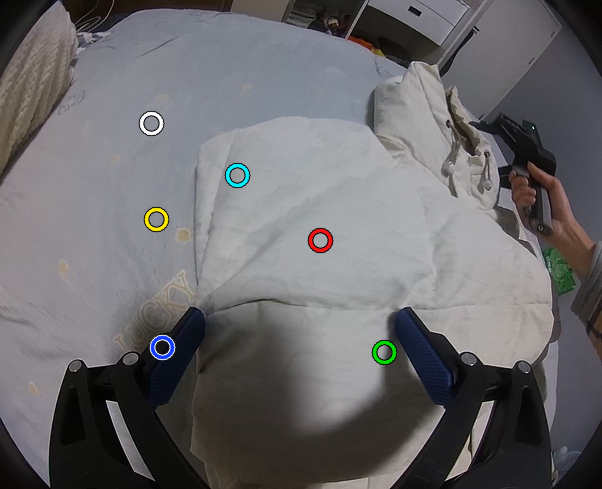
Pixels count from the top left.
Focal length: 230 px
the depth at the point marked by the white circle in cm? 18.2 cm
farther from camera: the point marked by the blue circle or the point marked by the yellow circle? the point marked by the yellow circle
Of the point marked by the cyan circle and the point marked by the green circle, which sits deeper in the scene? the point marked by the cyan circle
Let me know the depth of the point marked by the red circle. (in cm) 13.4 cm
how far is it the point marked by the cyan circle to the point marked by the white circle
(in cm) 14.7 cm
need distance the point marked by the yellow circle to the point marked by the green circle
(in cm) 17.0 cm
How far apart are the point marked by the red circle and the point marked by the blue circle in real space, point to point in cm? 9.9 cm
